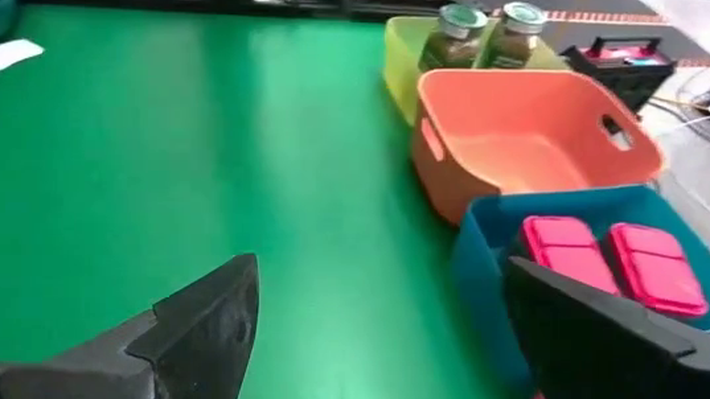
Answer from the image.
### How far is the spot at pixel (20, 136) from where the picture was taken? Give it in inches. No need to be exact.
15in

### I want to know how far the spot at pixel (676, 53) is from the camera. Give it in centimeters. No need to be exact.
314cm

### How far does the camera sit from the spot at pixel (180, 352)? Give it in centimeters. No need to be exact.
6cm

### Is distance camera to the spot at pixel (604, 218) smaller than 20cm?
no

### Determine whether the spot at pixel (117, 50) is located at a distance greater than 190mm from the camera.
yes

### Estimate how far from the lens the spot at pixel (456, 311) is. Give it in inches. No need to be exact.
13in

